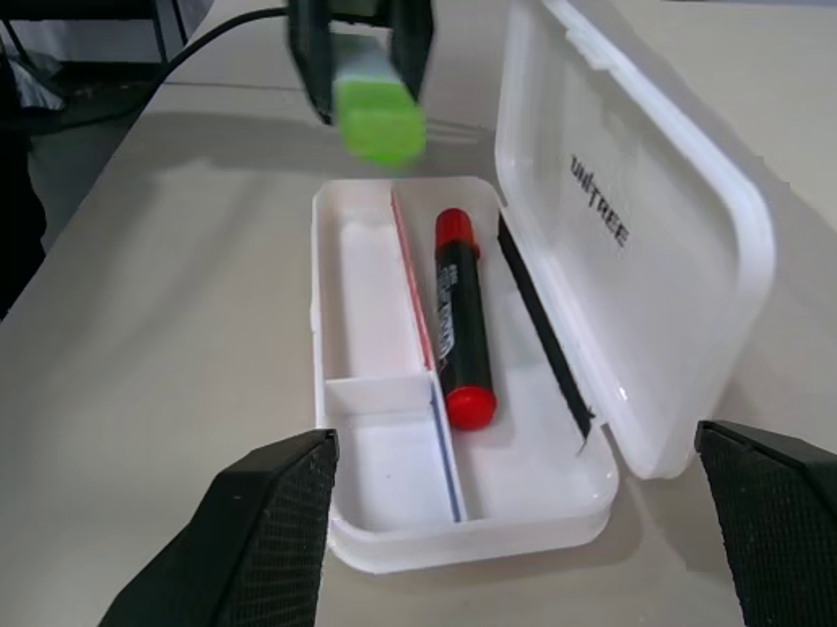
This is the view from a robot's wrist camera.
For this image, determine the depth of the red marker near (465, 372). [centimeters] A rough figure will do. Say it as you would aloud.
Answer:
Twenty-one centimetres.
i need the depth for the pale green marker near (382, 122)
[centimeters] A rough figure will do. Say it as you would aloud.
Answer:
Twenty-three centimetres.
